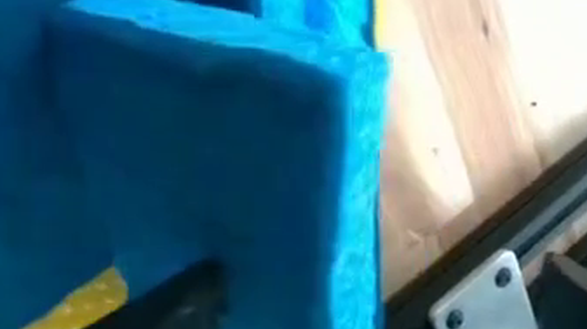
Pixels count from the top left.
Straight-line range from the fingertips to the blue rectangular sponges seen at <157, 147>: 5.1 cm.
